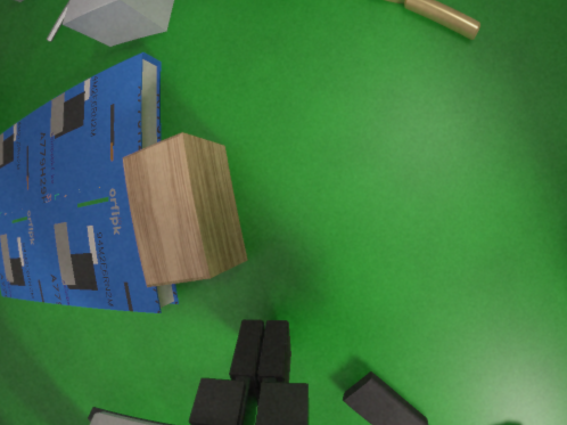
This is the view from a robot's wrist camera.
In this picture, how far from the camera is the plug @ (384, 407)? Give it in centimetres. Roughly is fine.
12cm

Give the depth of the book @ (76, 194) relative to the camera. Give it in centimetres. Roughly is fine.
15cm

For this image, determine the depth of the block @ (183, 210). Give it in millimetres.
107mm

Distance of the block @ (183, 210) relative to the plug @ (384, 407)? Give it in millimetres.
116mm

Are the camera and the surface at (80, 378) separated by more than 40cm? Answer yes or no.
no

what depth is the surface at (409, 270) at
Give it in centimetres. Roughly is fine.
12cm

